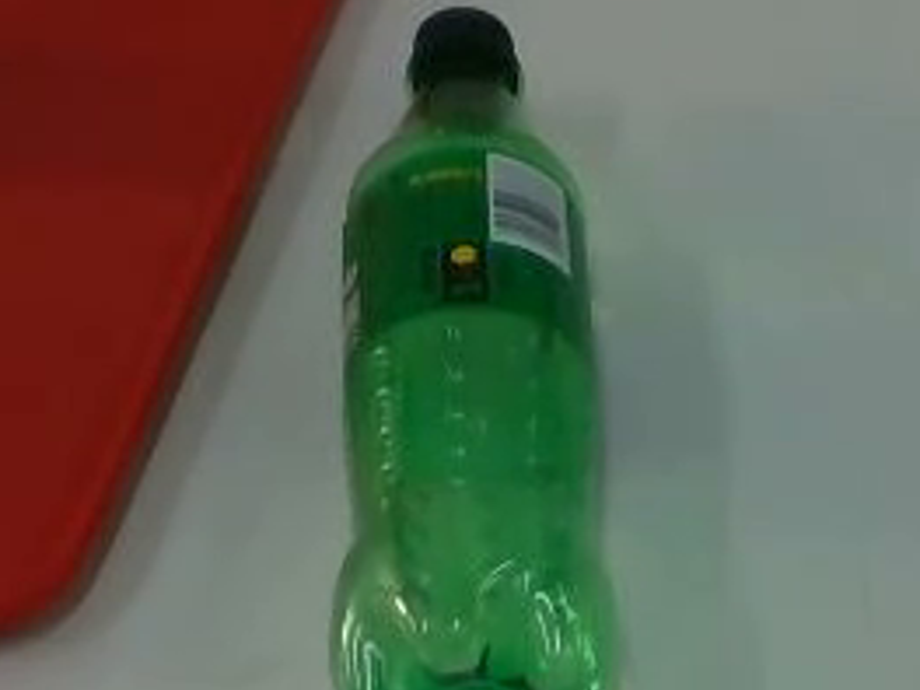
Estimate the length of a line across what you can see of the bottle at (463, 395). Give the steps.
Actual size ~ 5.7 cm
Opposite edges: (348, 395), (596, 395)
Size in the image = 596 - 348 = 248 px
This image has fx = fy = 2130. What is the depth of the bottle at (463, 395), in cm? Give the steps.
Depth = focal length * actual size / size in the image = 2130 * 5.7 / 248 = 49.0 cm
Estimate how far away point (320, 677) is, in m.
0.498
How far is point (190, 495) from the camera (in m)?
0.537
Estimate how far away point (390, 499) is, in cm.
47.6
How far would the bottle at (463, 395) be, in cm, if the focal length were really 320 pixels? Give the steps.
Depth = focal length * actual size / size in the image = 320 * 5.7 / 248 = 7.4 cm
